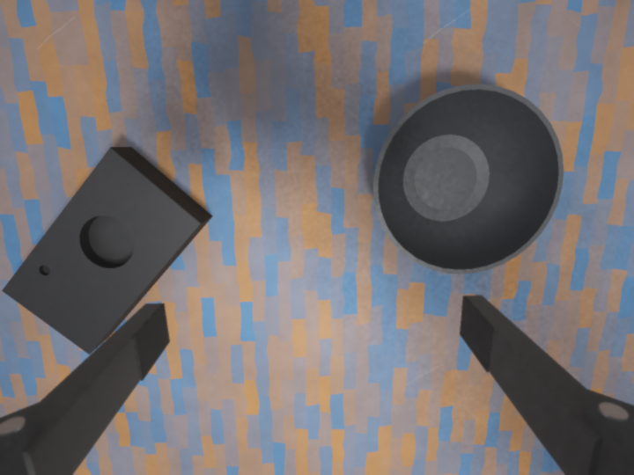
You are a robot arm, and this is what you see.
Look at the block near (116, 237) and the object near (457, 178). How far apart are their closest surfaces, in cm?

11.8 cm.

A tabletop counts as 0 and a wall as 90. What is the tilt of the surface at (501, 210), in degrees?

50 deg.

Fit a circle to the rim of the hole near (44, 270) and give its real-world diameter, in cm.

0.8 cm.

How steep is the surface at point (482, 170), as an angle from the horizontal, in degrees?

6 deg.

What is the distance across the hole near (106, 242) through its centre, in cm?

3.8 cm.

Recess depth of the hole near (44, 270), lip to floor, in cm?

0.3 cm.

